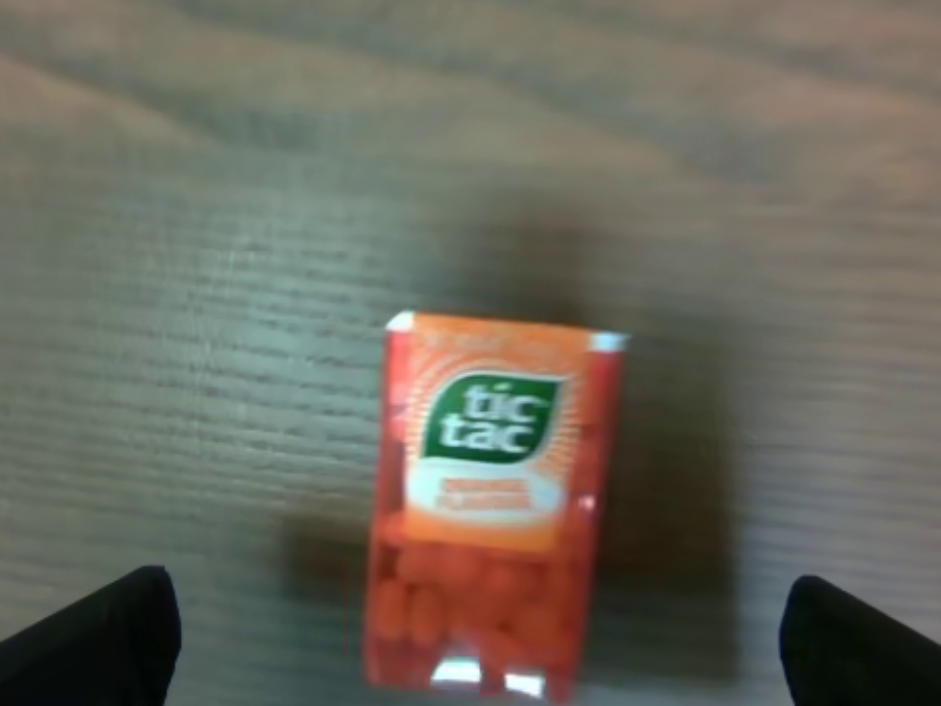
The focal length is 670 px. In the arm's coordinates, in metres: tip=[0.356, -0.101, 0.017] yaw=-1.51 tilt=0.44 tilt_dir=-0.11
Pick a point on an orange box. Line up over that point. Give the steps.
Orange box: pixel (493, 523)
Going straight down, the gripper lands at: (466, 596)
Offset right in the picture ≈ 0.004 m
Offset up in the picture ≈ 0.012 m
Picture right, in the arm's axes = (cos(yaw), sin(yaw)) = (cos(-1.51), sin(-1.51)) = (0.061, -0.998)
Picture up, in the arm's axes = (-sin(yaw), cos(yaw)) = (0.998, 0.061)
Move = offset right · picture right + offset up · picture up = 0.004 · (0.061, -0.998) + 0.012 · (0.998, 0.061) = (0.012, -0.003) m
Goal = tip + move = (0.356, -0.101) + (0.012, -0.003) = (0.368, -0.104) m
Distance to move = √(0.012² + (-0.003)²) = 0.012 m
Lined up already (within 0.02 m)? 0.012 < 0.02, so yes
